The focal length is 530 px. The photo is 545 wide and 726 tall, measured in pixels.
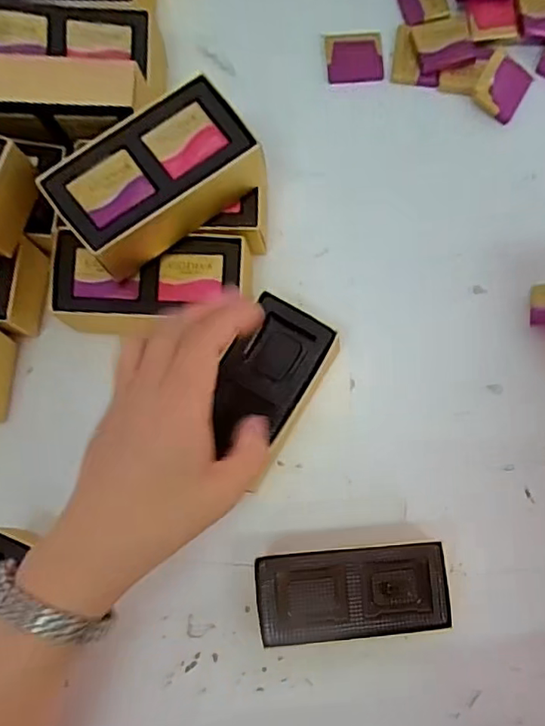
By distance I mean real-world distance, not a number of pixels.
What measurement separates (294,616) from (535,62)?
0.416m

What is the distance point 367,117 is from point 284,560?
31.6 cm

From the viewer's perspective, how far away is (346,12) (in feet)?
1.503

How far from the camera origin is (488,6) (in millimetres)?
431

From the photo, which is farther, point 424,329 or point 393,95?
point 393,95

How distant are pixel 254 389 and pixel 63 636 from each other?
0.553ft

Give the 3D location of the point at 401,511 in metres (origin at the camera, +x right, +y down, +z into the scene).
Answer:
(0.086, 0.099, 0.325)

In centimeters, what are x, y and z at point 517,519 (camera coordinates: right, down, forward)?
(16.1, 10.3, 30.9)

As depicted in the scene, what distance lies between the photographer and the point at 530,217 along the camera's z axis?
1.256 feet

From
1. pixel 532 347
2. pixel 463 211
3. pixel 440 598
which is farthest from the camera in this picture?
pixel 463 211

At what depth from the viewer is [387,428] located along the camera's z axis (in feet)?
1.141

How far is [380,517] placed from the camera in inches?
12.86

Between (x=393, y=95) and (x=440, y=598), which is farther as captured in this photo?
(x=393, y=95)

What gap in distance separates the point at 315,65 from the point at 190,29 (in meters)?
0.091

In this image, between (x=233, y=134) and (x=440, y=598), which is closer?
(x=440, y=598)

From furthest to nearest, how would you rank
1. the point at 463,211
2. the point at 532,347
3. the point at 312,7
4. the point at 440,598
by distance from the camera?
the point at 312,7 > the point at 463,211 > the point at 532,347 > the point at 440,598

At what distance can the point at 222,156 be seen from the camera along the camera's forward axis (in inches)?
14.26

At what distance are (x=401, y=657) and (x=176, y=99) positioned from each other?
357 millimetres

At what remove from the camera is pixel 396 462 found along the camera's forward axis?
13.29 inches

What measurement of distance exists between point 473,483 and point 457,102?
10.61 inches

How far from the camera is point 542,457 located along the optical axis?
317mm

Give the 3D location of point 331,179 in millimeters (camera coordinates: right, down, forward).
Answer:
(49, -116, 418)

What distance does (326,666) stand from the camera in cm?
29.6
